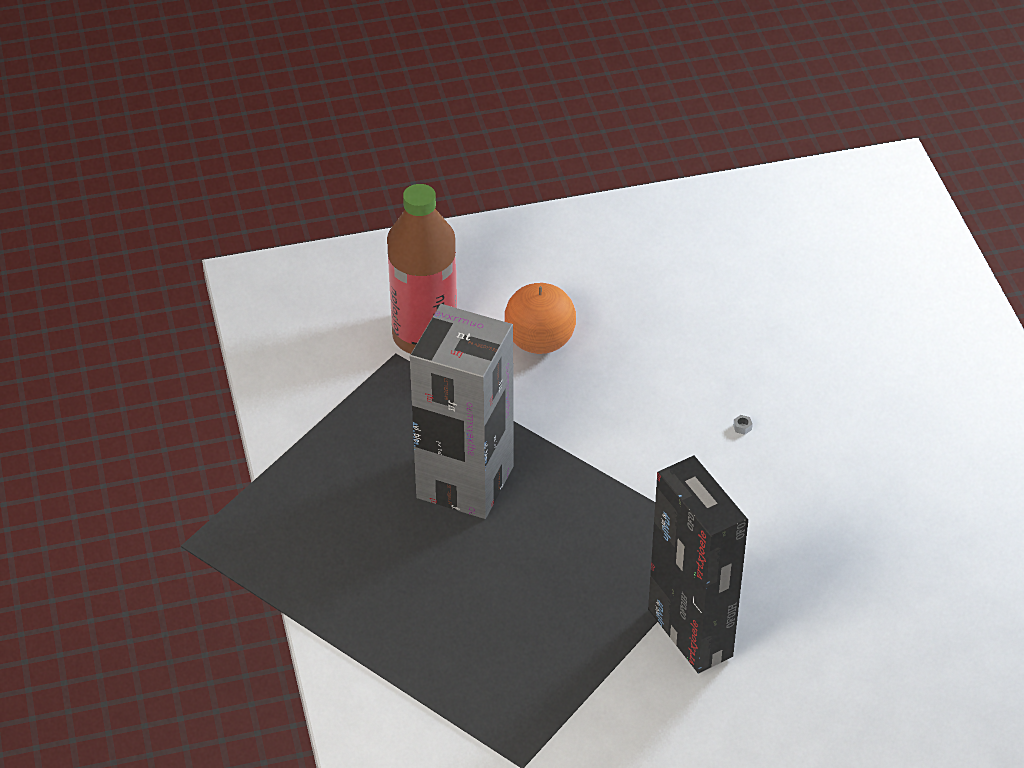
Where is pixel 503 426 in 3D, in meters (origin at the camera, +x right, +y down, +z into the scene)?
(-0.008, 0.038, 2.135)

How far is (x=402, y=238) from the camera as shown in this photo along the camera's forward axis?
2.216 meters

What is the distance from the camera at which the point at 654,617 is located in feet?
6.854

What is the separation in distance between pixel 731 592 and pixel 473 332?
0.318m

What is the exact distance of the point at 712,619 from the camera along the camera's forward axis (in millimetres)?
2000

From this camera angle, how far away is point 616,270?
239.2cm

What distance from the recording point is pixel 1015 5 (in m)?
3.876

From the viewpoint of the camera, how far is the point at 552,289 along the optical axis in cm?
228.4

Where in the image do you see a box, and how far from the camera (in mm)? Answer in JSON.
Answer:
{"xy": [696, 563], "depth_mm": 1959}

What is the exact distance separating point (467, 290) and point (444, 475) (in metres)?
0.289

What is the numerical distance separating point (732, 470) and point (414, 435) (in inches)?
12.14

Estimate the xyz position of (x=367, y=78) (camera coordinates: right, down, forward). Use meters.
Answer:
(-0.229, -0.484, 3.752)

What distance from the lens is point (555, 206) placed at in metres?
2.456

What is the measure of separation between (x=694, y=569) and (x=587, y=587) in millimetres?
171

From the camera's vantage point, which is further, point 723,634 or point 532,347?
point 532,347

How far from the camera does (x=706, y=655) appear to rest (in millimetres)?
2035

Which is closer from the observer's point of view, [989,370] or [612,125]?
[989,370]

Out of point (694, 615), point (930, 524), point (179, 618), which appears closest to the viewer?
point (694, 615)
